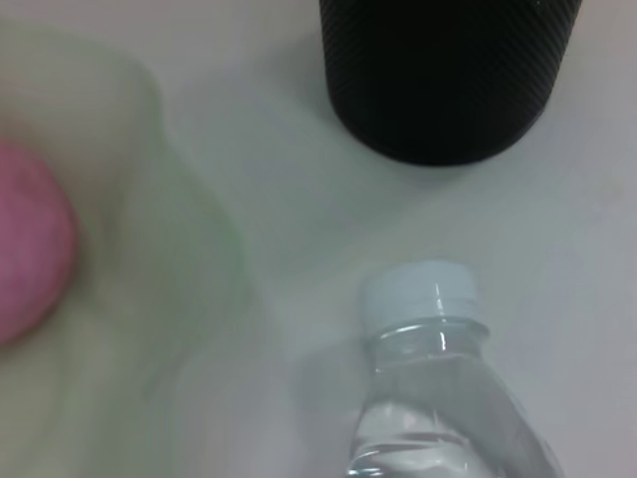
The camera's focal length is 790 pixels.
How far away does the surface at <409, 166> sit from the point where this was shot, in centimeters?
27.6

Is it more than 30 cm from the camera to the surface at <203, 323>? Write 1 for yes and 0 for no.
0

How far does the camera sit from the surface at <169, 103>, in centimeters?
29.5

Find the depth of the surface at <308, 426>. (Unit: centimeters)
24.2

